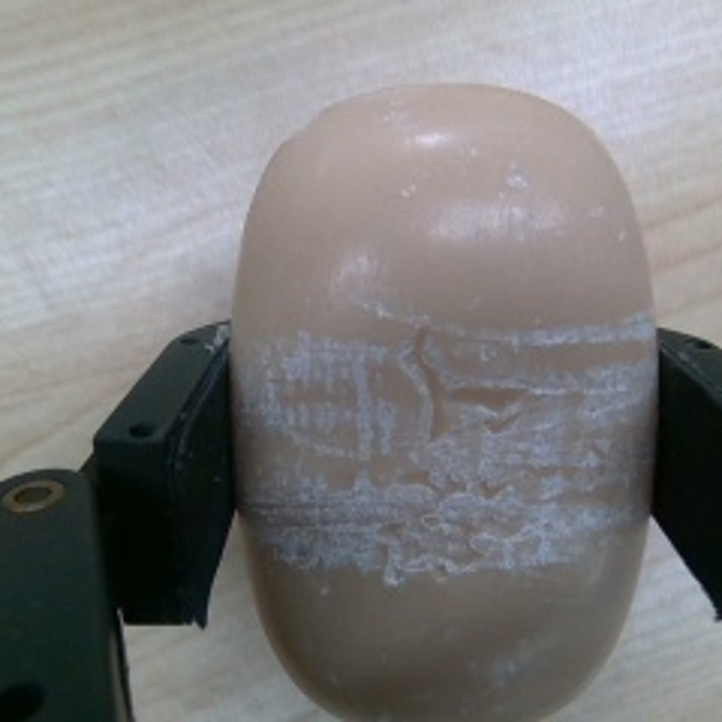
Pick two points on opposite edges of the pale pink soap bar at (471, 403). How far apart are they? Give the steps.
True size ≈ 4.7 cm
Edges: (236, 403), (654, 403)
Apparent size = 654 − 236 = 418 px
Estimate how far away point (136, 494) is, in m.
0.066
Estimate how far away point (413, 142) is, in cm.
6.9
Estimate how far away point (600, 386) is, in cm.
6.9
